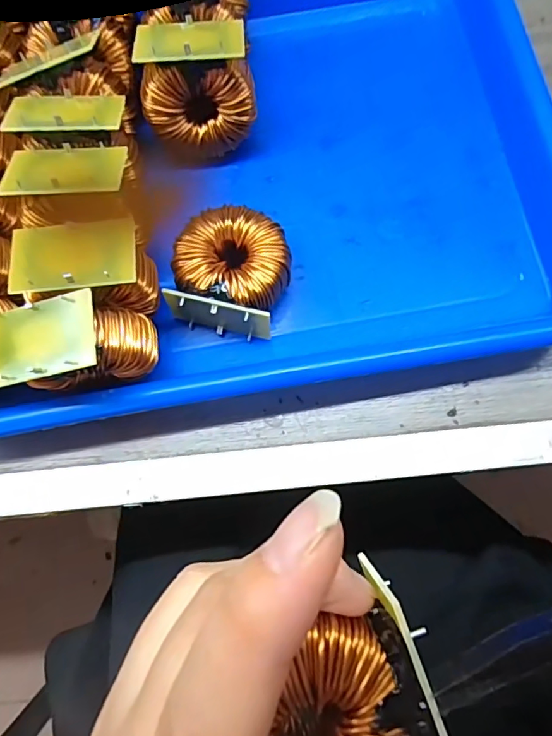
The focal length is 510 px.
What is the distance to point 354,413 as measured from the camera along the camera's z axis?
24.6 cm

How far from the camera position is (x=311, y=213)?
270mm

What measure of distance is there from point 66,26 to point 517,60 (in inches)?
8.92

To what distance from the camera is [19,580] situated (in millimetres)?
878

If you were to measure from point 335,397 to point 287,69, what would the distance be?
0.195m

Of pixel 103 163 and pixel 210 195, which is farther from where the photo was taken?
pixel 210 195

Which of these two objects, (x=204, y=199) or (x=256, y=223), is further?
(x=204, y=199)

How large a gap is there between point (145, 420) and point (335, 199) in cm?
15.3

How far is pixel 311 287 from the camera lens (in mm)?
260

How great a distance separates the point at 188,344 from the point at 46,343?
73mm

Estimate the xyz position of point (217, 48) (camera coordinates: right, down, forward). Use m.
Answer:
(-0.026, -0.142, 0.224)

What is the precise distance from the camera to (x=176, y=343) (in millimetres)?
251

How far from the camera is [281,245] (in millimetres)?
239

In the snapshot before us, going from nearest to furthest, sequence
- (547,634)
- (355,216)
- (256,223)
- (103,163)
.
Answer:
(547,634)
(103,163)
(256,223)
(355,216)

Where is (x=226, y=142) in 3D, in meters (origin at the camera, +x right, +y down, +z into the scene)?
(-0.026, -0.118, 0.265)

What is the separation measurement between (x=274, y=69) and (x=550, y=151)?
15.8 centimetres

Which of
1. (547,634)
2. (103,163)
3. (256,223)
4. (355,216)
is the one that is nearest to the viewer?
(547,634)

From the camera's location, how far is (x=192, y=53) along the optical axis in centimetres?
22.5

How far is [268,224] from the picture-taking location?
0.244 meters

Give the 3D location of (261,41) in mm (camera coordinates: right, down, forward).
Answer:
(-8, -192, 299)

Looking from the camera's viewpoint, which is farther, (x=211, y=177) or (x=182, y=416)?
(x=211, y=177)

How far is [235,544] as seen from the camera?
0.391 m

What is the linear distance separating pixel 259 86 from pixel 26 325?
194mm
